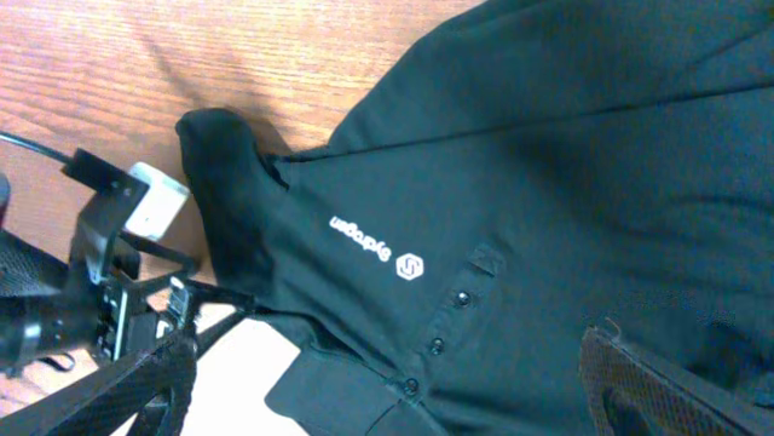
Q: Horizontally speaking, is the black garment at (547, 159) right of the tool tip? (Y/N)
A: Y
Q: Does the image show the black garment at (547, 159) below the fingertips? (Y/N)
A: N
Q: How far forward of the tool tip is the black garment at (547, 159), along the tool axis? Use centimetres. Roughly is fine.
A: 27 centimetres
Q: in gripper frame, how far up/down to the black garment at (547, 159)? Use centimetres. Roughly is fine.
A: 3 centimetres down
